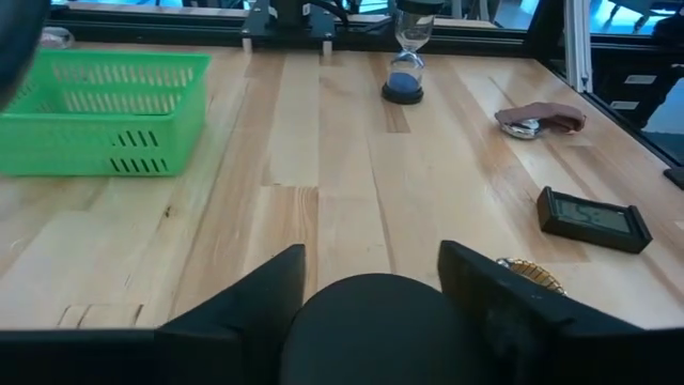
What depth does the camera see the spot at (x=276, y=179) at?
26.7 cm
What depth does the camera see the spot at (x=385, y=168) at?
28.6 cm
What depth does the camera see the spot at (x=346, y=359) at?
6.8 cm
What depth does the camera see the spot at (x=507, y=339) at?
7.0 cm
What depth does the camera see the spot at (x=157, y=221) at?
22.7 cm
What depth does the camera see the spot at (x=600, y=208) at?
24.3 cm
